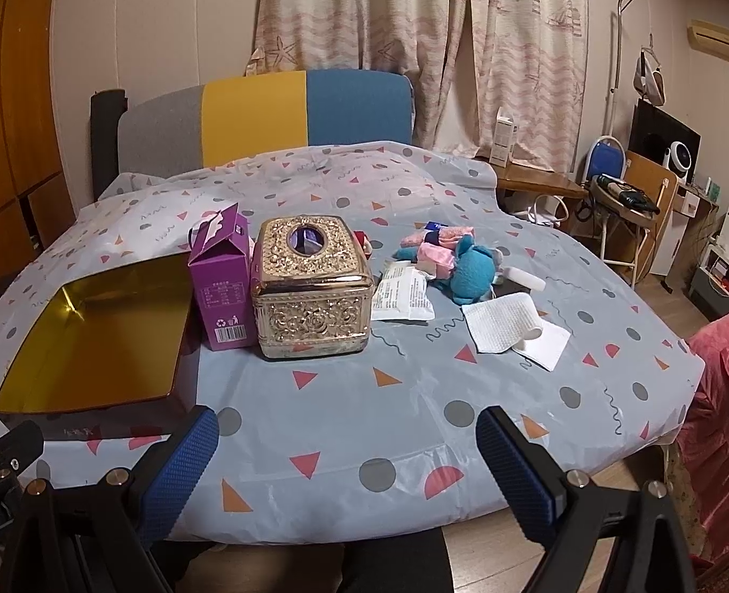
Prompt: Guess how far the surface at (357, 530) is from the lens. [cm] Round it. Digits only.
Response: 22

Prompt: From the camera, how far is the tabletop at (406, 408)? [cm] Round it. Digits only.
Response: 31

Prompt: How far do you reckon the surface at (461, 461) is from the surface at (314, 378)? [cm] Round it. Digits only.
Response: 17

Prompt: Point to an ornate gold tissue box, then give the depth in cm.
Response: (313, 286), 31 cm

